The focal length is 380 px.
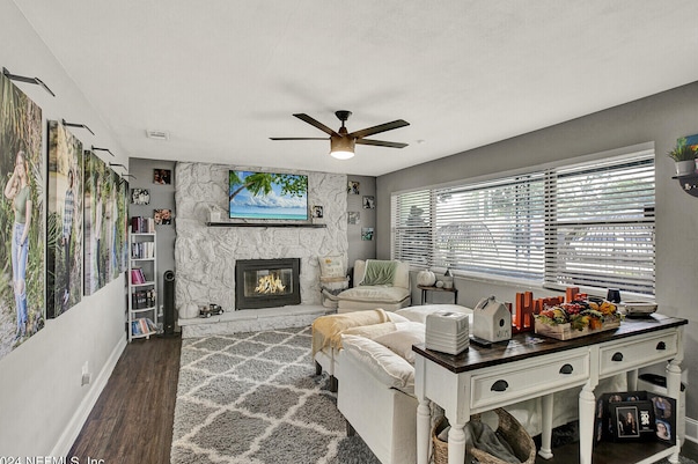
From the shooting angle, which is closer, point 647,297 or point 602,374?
point 602,374

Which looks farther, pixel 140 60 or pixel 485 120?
pixel 485 120

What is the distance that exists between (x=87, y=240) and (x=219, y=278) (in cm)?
283

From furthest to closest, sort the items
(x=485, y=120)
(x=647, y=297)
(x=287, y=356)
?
1. (x=287, y=356)
2. (x=485, y=120)
3. (x=647, y=297)

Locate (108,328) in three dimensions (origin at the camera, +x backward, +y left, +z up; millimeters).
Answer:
(-3676, 2367, -946)

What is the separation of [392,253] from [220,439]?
414 centimetres

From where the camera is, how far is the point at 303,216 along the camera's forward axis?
5.95m

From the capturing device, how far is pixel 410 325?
2.69 metres

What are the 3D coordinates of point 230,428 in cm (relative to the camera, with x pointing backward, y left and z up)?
(-257, 82, -136)

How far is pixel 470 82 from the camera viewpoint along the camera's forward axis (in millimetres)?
2564

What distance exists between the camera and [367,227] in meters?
6.59

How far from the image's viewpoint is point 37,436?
6.34 ft

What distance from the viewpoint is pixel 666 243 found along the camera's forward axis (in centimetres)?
268

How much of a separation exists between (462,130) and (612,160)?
1.28m

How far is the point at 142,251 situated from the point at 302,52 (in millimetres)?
3833

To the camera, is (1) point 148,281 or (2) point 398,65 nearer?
(2) point 398,65

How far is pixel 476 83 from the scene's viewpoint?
258 centimetres

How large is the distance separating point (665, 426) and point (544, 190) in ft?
7.00

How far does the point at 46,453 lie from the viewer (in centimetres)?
206

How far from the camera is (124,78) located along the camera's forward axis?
8.17 feet

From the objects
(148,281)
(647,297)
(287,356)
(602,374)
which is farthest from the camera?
(148,281)

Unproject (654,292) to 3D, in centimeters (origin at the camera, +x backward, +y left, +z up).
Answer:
(-277, -227, -45)

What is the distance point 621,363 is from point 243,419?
242 centimetres
